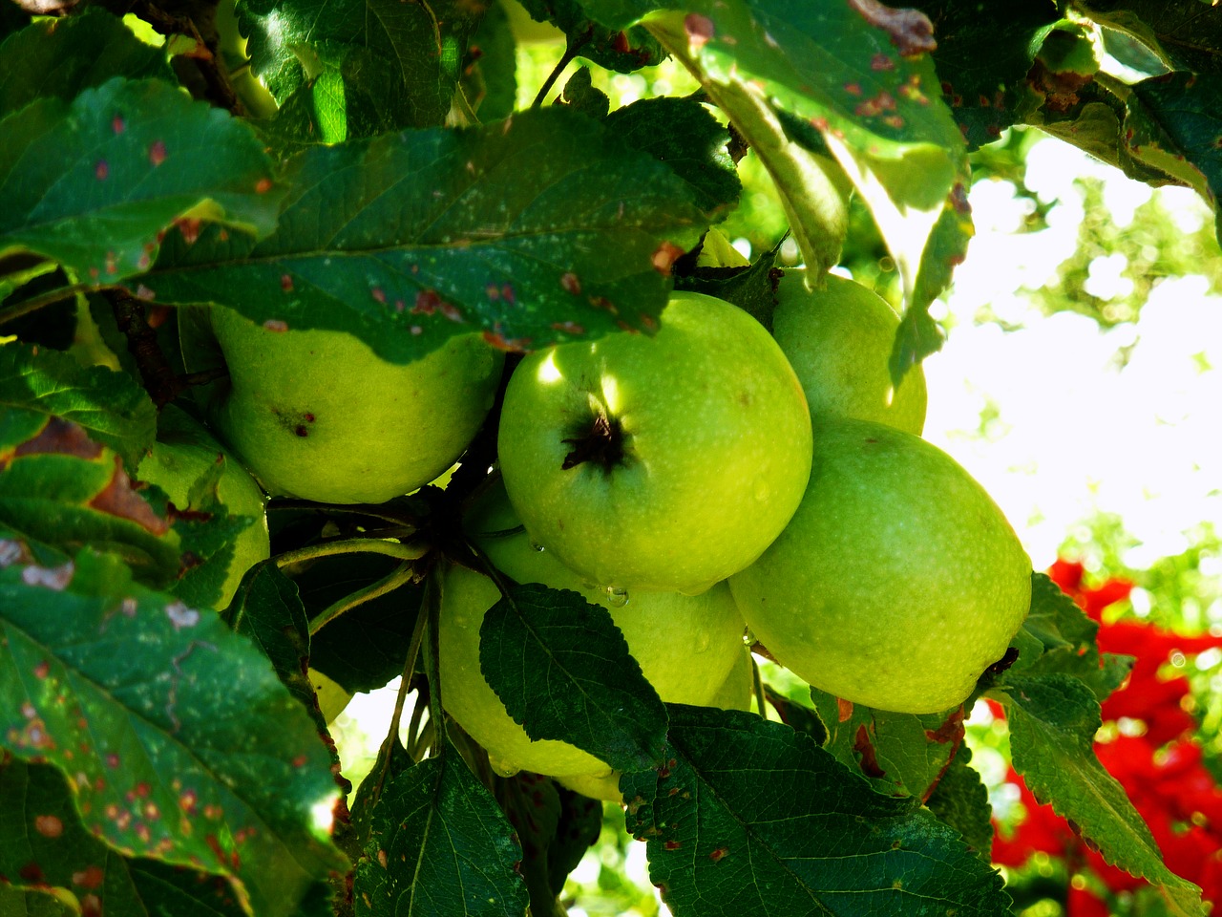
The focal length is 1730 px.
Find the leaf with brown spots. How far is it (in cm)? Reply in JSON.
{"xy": [454, 239], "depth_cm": 32.9}
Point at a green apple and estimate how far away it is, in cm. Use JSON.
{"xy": [336, 405], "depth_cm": 38.1}
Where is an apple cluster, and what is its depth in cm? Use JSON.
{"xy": [654, 497], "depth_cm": 35.6}
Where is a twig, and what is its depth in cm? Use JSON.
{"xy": [353, 549], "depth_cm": 40.4}
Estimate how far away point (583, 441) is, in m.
0.355
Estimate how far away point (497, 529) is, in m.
0.416
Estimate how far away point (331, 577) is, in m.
0.451
